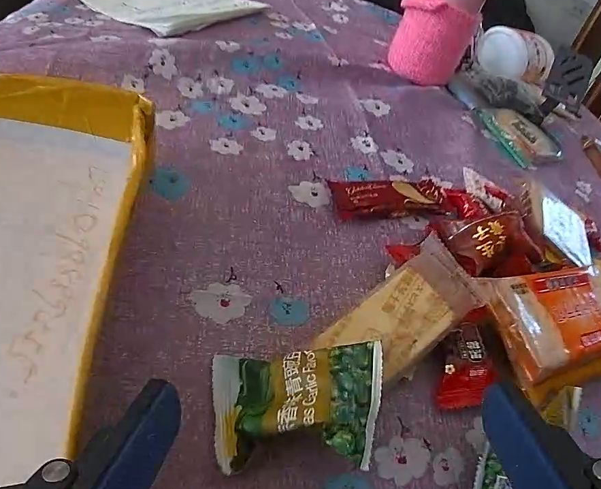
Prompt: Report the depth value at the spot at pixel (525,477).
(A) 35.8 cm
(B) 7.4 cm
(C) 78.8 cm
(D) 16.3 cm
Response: B

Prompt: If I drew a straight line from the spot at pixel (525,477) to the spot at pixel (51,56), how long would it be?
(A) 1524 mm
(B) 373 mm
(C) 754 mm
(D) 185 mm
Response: B

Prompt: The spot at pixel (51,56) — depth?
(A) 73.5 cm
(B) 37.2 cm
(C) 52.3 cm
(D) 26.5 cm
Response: D

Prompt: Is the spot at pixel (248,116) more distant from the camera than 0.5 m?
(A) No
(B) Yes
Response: A

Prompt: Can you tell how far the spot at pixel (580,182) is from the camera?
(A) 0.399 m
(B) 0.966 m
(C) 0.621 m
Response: A

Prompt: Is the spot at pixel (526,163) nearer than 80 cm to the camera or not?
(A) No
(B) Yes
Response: B

